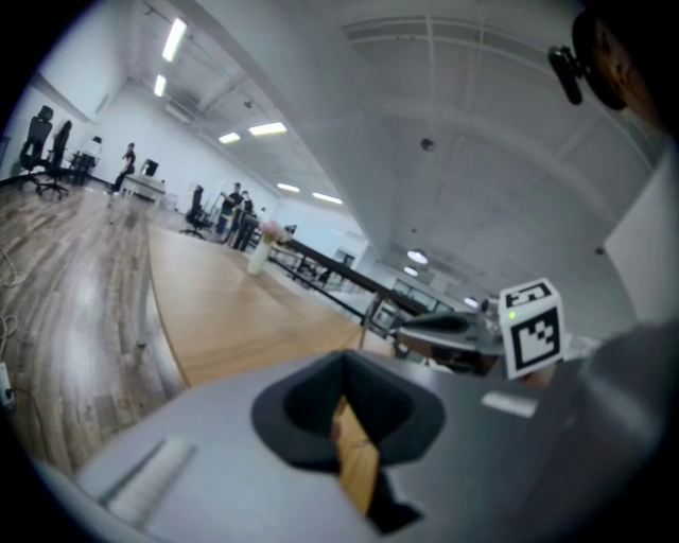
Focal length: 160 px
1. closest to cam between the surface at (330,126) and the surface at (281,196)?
Should be the surface at (330,126).
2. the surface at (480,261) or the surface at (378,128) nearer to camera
The surface at (378,128) sits closer.
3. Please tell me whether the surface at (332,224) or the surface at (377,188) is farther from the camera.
It's the surface at (332,224).
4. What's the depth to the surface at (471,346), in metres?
I'd say 0.13 m.
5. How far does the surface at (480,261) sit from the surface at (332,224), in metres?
The distance is about 4.95 m.
